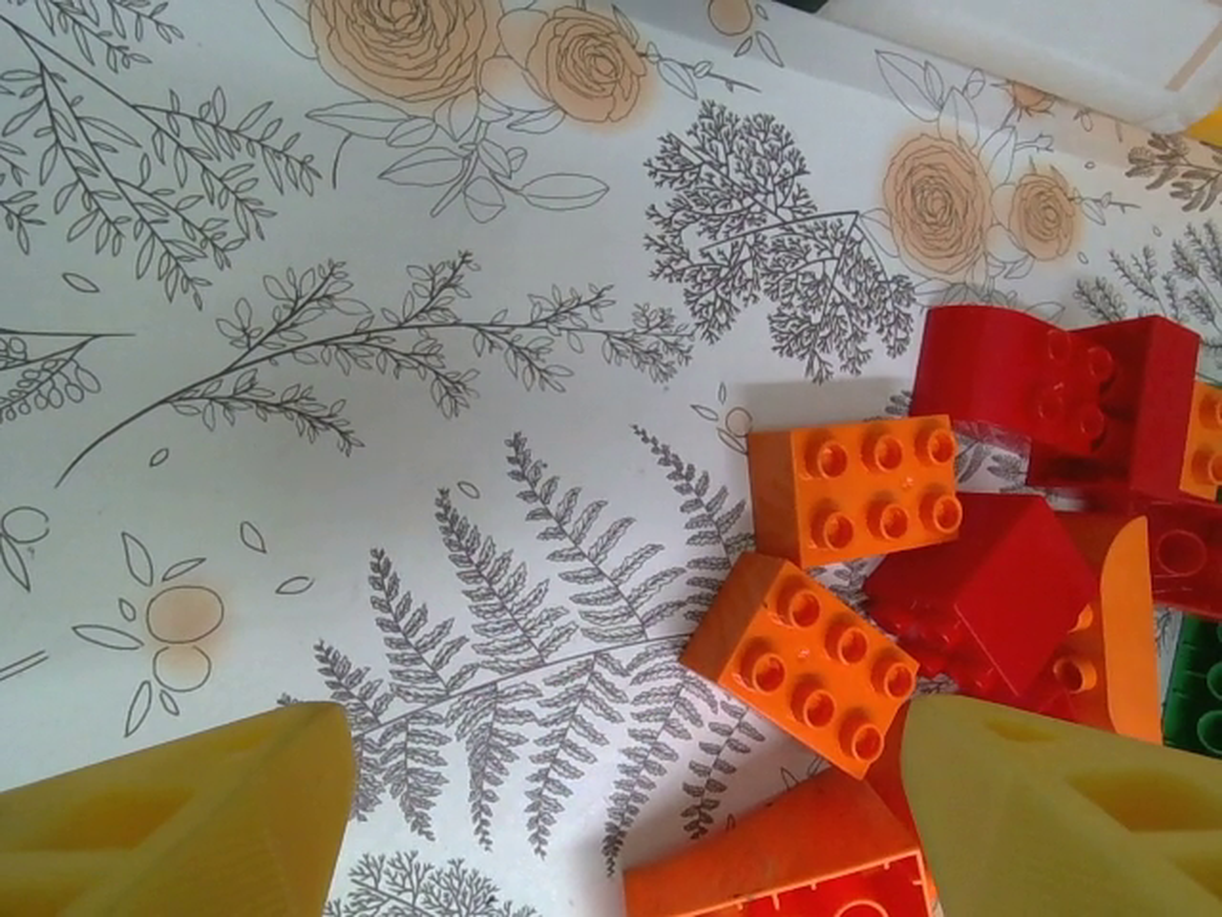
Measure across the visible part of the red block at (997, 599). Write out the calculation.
Real span ≈ 3.6 cm
Edges: (945, 544), (1051, 655)
Span in pixels = √((1051 − 945)² + (655 − 544)²) = 153 px
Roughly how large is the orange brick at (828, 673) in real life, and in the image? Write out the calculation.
Real span ≈ 5.0 cm
Edges: (717, 599), (893, 717)
Span in pixels = √((893 − 717)² + (717 − 599)²) = 212 px
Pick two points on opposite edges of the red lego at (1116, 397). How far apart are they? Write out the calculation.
Real span ≈ 4.7 cm
Edges: (1103, 489), (1127, 321)
Span in pixels = √((1127 − 1103)² + (489 − 321)²) = 170 px
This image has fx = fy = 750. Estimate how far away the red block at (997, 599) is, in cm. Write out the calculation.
Distance from the camera = focal length × real span / span in pixels = 750 × 3.6 / 153 = 17.6 cm
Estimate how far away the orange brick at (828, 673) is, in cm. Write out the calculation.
Distance from the camera = focal length × real span / span in pixels = 750 × 5.0 / 212 = 17.7 cm
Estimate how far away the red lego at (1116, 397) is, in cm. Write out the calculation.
Distance from the camera = focal length × real span / span in pixels = 750 × 4.7 / 170 = 20.7 cm
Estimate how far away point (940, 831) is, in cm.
8.5
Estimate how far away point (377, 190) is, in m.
0.153
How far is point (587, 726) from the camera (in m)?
0.168
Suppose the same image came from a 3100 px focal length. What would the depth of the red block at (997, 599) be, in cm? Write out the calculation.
Distance from the camera = focal length × real span / span in pixels = 3100 × 3.6 / 153 = 72.9 cm
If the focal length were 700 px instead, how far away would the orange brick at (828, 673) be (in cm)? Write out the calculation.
Distance from the camera = focal length × real span / span in pixels = 700 × 5.0 / 212 = 16.5 cm
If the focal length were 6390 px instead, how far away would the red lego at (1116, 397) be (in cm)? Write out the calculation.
Distance from the camera = focal length × real span / span in pixels = 6390 × 4.7 / 170 = 176.7 cm
